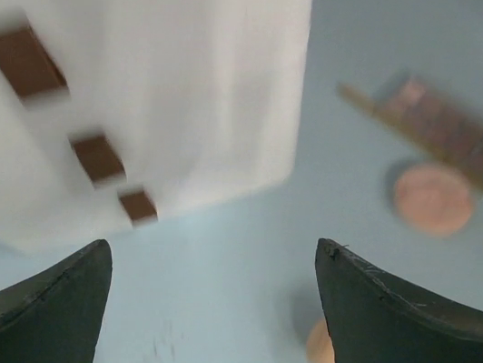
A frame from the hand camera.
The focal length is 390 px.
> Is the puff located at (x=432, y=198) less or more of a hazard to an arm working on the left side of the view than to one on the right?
less
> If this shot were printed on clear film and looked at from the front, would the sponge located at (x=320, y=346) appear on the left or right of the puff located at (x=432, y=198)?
left
